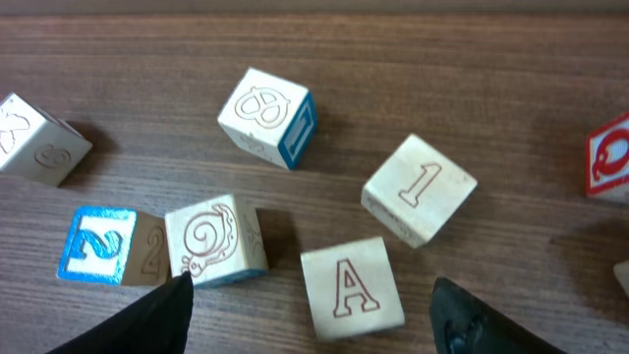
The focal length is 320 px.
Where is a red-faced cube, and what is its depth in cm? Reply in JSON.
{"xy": [607, 141], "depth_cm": 13.0}
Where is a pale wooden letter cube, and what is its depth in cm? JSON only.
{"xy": [348, 274], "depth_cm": 11.1}
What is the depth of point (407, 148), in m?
0.124
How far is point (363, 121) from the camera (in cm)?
16.3
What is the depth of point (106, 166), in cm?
17.2
